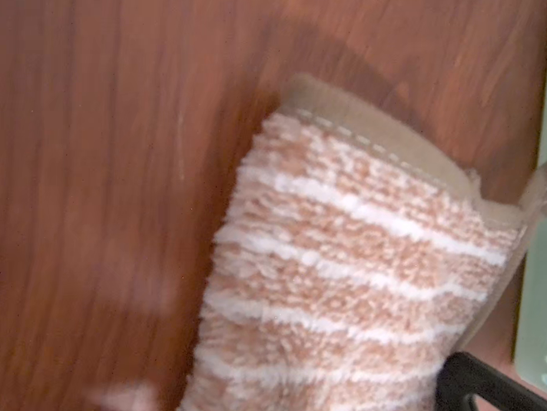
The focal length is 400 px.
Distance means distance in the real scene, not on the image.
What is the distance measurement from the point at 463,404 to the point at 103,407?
135 mm

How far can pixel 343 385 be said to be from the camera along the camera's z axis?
0.11m

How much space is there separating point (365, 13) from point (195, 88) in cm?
5.0

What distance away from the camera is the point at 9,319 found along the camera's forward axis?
68 mm

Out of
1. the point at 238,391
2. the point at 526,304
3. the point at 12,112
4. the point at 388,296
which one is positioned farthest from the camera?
the point at 526,304

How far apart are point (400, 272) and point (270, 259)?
4.2 cm

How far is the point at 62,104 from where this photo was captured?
2.67 inches

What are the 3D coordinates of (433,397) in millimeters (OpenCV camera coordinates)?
(64, 73, 152)

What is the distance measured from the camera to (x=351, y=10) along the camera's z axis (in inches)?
4.02

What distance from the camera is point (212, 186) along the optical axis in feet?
0.29

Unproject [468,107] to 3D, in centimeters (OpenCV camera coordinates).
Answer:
(6.7, -3.0, 14.3)

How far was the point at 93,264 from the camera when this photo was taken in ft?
0.25

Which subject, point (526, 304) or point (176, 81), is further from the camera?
point (526, 304)

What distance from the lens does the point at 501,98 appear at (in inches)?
6.13

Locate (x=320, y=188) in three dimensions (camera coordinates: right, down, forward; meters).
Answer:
(0.010, -0.003, 0.089)

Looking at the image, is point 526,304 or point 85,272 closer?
point 85,272

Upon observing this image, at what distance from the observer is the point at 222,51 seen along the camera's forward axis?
84 mm

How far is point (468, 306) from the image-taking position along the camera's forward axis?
14.8cm

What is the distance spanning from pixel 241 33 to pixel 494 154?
0.12m

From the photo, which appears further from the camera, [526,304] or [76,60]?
[526,304]

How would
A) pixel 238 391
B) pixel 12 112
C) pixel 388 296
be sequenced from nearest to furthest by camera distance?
pixel 12 112 → pixel 238 391 → pixel 388 296

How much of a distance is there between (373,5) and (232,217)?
6.2 centimetres

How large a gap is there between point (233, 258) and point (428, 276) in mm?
65
